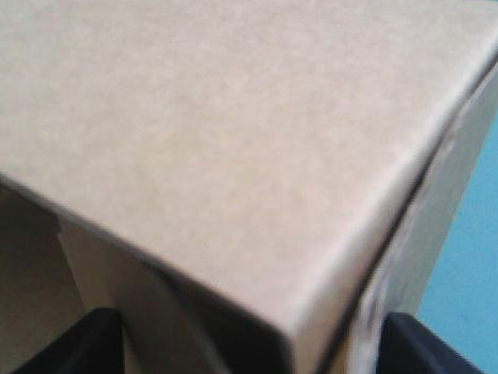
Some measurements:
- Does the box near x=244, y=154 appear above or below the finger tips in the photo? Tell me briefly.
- The box near x=244, y=154 appears above the finger tips in the photo.
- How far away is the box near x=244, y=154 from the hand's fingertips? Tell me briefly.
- 52 mm.
